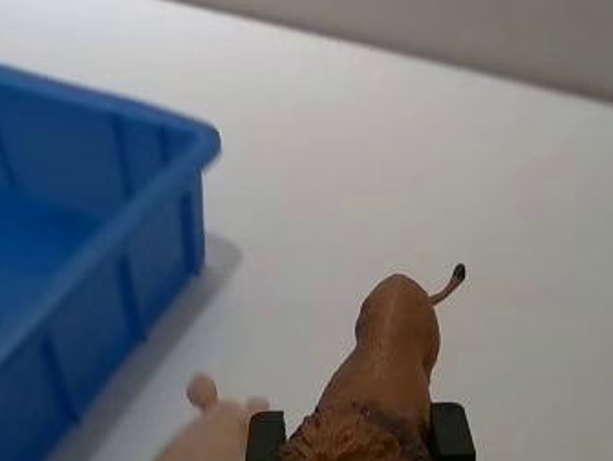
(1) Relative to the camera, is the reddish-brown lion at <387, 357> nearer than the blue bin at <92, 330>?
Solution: yes
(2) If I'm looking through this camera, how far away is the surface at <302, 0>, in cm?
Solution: 56.0
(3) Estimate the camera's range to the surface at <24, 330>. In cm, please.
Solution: 22.8
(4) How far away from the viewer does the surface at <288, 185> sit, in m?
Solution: 0.410
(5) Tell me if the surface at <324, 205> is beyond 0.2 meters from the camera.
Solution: yes
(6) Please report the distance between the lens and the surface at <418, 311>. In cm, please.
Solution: 18.2
